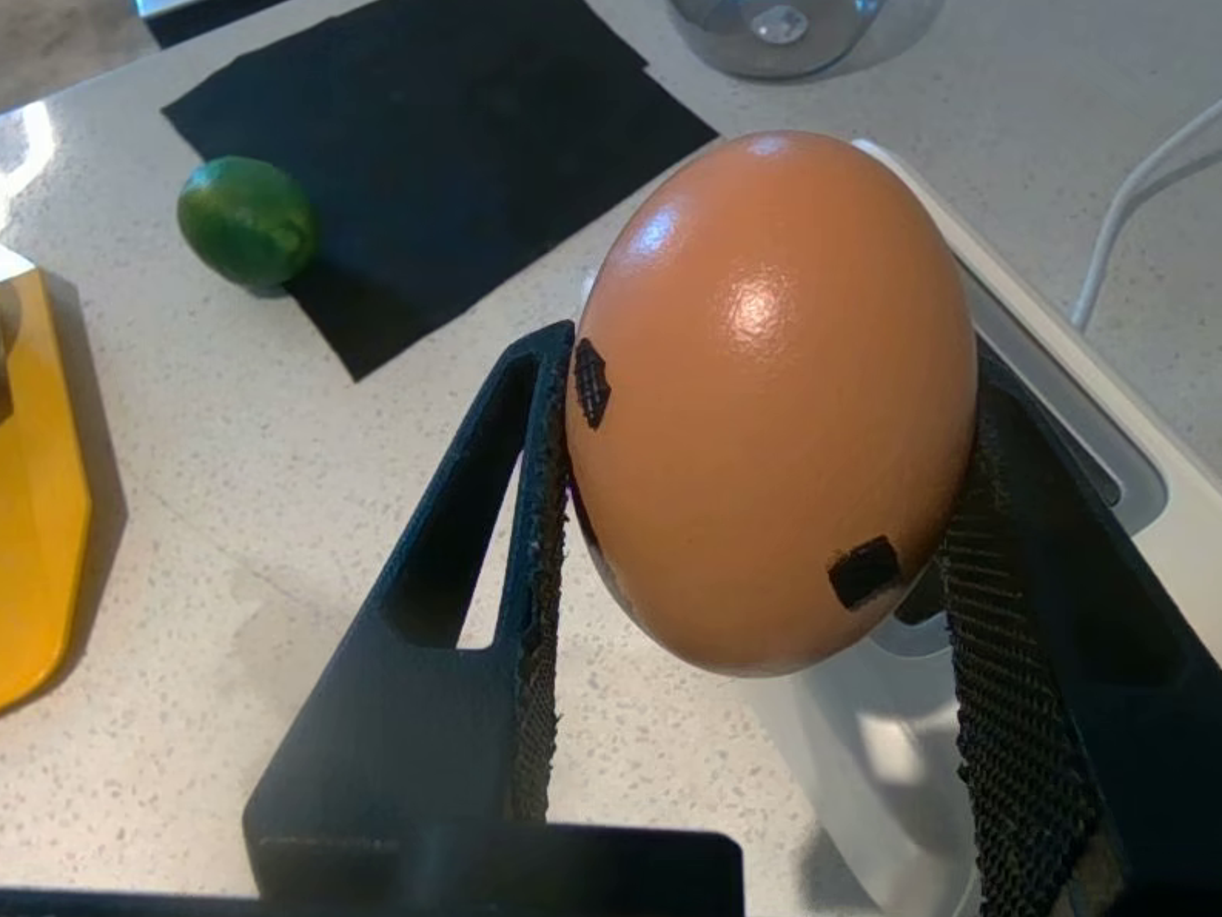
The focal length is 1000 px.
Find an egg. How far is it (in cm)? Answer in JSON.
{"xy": [774, 345], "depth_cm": 7.9}
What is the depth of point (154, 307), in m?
0.549
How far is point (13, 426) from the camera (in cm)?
51.2
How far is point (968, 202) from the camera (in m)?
0.531
